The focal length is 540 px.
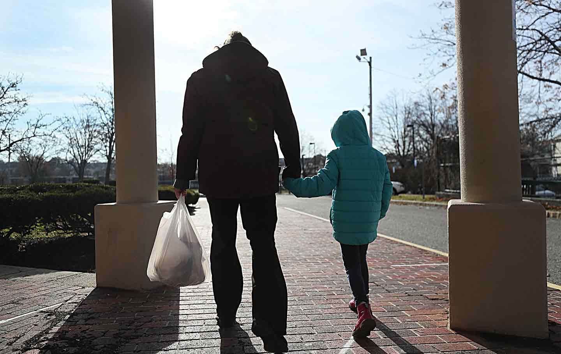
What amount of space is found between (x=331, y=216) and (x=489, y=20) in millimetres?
1849

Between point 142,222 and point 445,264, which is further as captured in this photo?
point 445,264

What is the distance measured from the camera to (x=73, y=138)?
37.5 m

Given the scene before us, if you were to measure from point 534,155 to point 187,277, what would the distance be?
20010 millimetres

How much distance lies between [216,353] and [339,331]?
3.23 ft

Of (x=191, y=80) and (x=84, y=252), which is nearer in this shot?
(x=191, y=80)

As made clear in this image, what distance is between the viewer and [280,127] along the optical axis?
11.8 feet

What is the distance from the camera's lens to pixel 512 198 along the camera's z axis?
388 cm

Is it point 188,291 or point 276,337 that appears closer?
point 276,337

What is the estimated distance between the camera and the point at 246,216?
11.5 feet

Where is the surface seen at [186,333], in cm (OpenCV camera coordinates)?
(-68, 113, 387)

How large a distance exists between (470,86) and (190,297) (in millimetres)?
3055

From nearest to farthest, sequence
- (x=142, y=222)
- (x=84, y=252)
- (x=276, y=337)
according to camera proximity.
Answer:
(x=276, y=337) < (x=142, y=222) < (x=84, y=252)

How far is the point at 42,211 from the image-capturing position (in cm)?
822

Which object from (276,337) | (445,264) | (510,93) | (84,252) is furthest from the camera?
(84,252)

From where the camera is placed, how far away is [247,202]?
346cm

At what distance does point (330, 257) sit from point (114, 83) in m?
3.97

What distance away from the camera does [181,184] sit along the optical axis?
3684 mm

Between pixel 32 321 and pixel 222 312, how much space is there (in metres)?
1.57

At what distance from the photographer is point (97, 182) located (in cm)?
3091

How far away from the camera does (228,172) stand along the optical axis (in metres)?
3.36

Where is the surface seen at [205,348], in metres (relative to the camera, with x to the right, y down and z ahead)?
(-0.49, 1.13, 3.53)

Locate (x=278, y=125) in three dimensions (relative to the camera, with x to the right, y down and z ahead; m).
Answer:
(-0.01, -0.35, 3.61)
